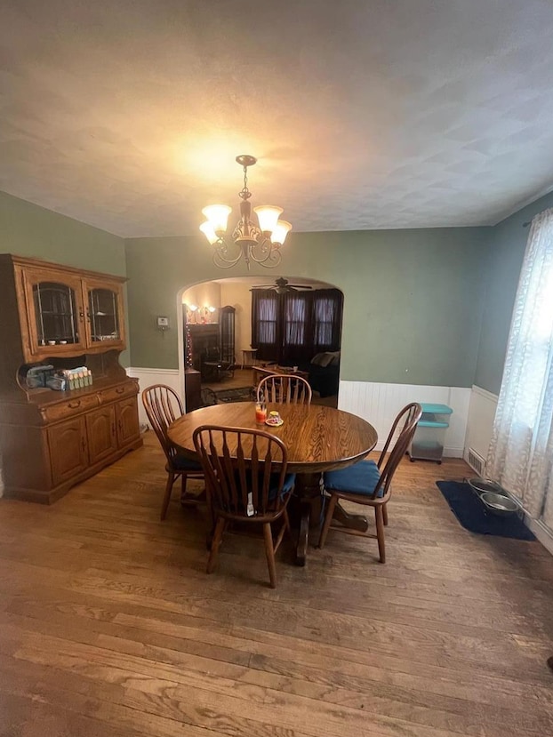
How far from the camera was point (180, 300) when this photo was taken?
4.04m

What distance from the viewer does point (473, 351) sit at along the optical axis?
348cm

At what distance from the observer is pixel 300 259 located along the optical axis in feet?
12.0

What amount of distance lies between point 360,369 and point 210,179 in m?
2.53

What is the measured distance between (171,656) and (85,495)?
1.71 m

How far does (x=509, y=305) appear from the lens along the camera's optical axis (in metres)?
2.87

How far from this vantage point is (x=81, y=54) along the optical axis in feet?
4.00

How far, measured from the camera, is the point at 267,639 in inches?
58.3

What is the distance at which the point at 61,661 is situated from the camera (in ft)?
4.52

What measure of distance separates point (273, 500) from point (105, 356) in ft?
9.18

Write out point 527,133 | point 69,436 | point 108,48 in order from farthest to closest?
1. point 69,436
2. point 527,133
3. point 108,48

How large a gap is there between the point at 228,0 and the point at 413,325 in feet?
10.4

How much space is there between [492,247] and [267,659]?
3928 mm

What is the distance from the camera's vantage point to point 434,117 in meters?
1.54

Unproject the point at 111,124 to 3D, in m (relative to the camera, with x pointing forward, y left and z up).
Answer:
(1.64, 0.86, 1.27)

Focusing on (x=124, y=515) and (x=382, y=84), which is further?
(x=124, y=515)

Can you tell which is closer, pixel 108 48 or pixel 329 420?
pixel 108 48

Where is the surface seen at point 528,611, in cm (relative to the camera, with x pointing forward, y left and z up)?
(165, -136, -131)

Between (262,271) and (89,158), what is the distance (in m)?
2.03

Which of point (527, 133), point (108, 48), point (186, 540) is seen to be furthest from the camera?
point (186, 540)

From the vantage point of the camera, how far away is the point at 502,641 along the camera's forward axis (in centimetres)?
149

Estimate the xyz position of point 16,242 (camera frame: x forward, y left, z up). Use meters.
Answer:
(2.70, 2.25, 1.09)
